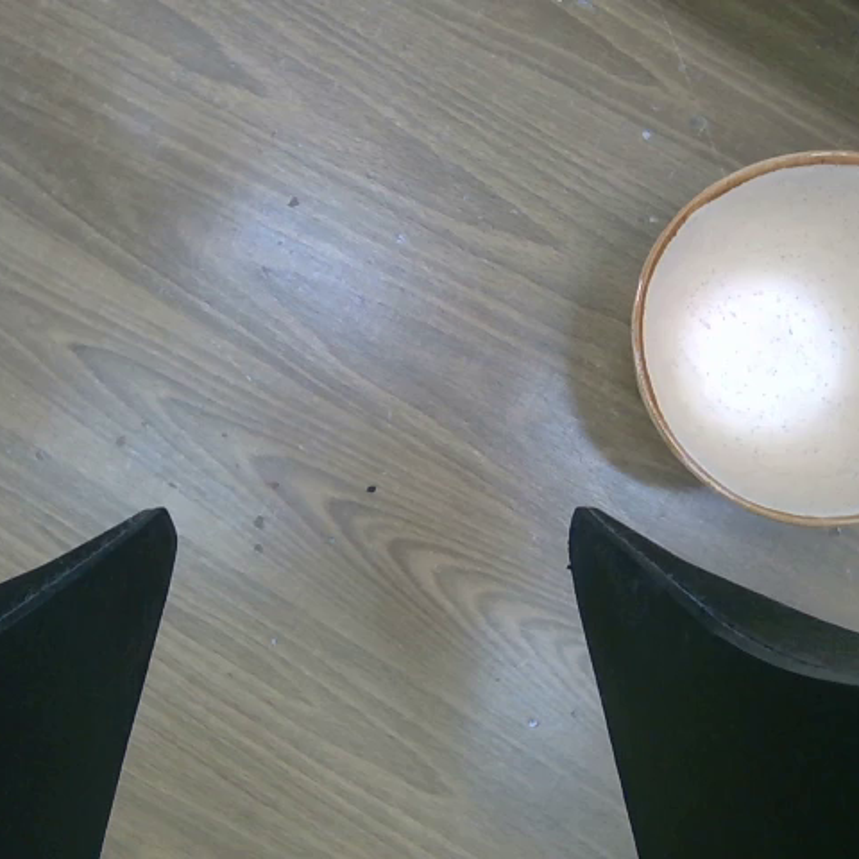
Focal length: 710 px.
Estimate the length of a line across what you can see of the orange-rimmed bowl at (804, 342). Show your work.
Physical span ≈ 11.0 cm
Edges: (799, 154), (799, 523)
Span in the image = 523 − 154 = 369 px
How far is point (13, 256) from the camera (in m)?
0.294
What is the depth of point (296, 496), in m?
0.286
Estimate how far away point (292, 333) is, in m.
0.285
